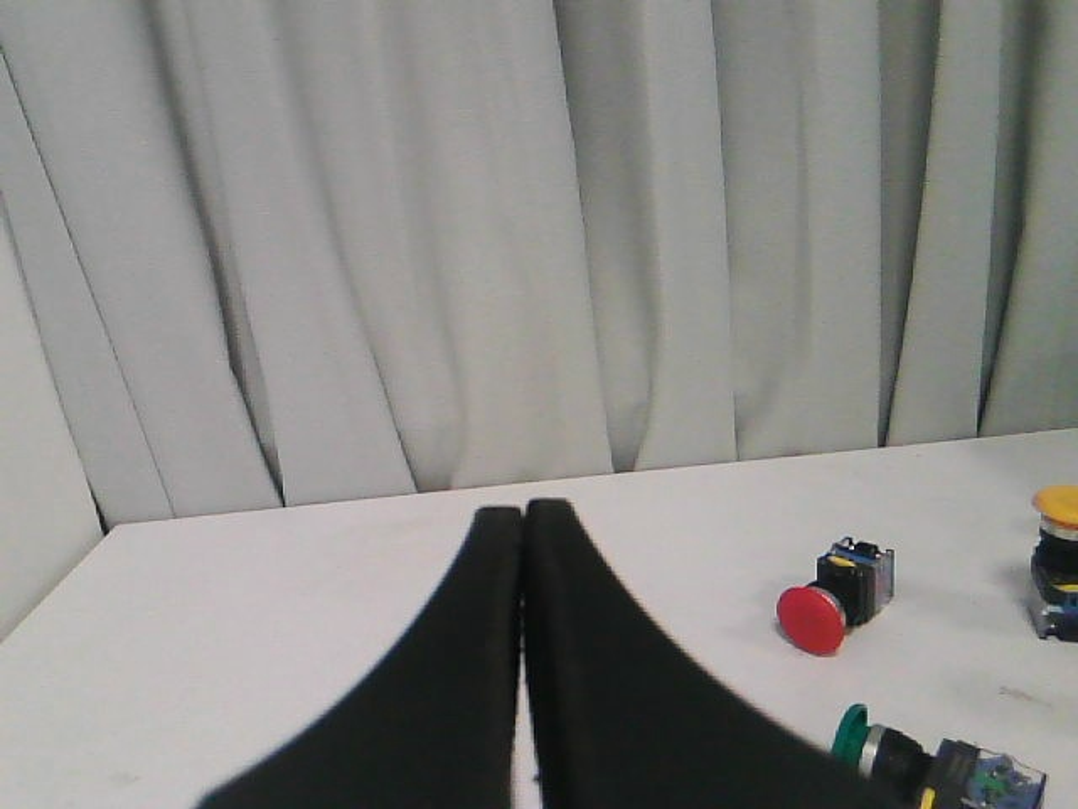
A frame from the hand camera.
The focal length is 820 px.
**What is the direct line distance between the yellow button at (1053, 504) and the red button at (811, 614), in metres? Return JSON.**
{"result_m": 0.14}

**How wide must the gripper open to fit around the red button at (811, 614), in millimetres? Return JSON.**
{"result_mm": 35}

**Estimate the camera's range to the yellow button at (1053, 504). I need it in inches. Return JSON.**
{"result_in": 17}

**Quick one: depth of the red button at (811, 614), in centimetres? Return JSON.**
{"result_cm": 45}

